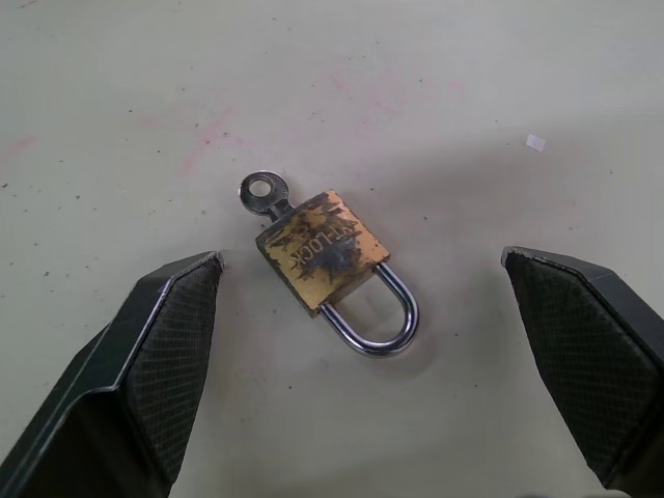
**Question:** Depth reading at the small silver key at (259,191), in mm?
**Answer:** 117

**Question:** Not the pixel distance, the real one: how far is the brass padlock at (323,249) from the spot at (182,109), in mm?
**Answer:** 67

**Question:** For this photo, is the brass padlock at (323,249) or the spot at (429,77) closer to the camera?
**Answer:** brass padlock at (323,249)

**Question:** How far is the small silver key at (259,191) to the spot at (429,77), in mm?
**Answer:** 69

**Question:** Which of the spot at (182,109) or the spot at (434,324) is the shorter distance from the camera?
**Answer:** spot at (434,324)

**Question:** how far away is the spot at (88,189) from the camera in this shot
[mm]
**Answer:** 115

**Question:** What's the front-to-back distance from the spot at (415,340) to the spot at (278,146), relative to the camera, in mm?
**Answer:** 22

